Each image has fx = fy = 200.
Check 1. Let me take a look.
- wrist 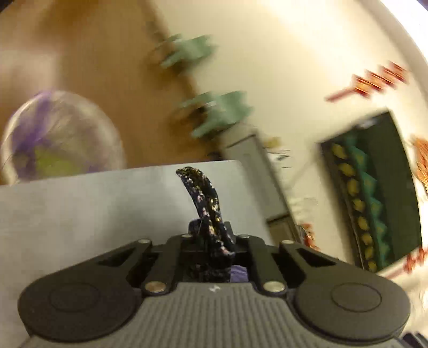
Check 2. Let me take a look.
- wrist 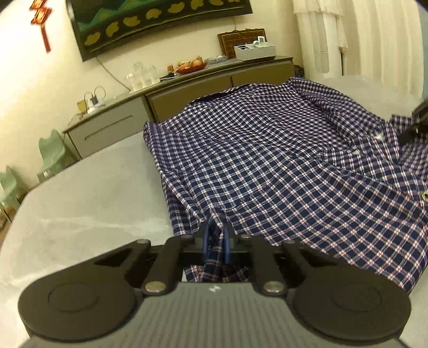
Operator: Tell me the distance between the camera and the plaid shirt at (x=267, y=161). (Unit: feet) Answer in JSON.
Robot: {"value_ft": 0.8}
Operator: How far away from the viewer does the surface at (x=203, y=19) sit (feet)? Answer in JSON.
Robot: {"value_ft": 3.8}
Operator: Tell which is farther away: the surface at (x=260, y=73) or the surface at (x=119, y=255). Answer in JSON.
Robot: {"value": "surface at (x=260, y=73)"}
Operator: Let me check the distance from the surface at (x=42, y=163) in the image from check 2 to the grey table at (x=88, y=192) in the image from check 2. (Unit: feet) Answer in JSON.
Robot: {"value_ft": 5.6}
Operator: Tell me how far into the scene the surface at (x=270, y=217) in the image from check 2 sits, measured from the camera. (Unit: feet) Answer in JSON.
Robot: {"value_ft": 0.6}
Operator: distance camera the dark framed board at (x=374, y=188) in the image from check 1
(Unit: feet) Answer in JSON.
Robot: {"value_ft": 4.2}
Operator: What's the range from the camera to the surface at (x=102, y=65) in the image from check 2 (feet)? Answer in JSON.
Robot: {"value_ft": 3.9}
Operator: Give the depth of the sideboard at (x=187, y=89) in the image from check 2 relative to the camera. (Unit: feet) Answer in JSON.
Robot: {"value_ft": 4.0}
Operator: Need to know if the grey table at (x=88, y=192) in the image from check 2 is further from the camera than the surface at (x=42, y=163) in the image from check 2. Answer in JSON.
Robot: {"value": false}
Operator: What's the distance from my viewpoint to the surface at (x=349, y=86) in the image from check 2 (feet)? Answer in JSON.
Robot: {"value_ft": 1.6}
